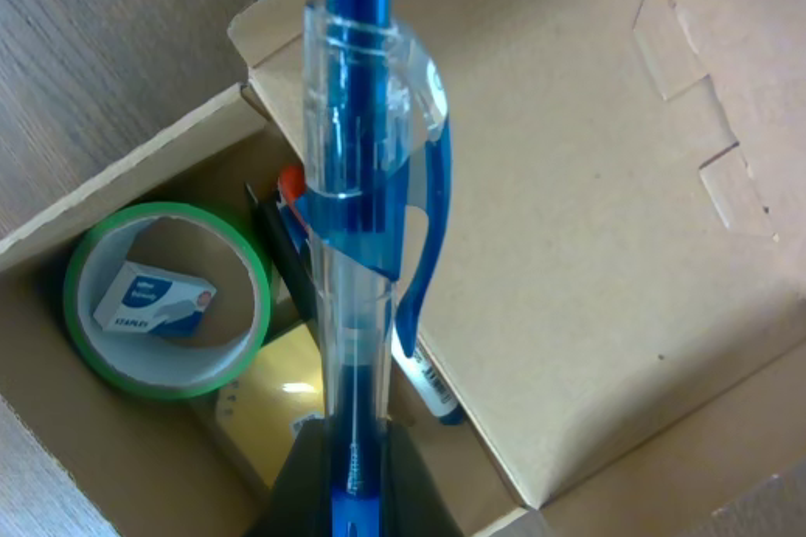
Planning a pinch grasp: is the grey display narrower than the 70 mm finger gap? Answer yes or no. This photo doesn't show any grey display.
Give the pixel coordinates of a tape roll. x=261, y=303
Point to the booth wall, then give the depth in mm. I can't find the booth wall in this picture.
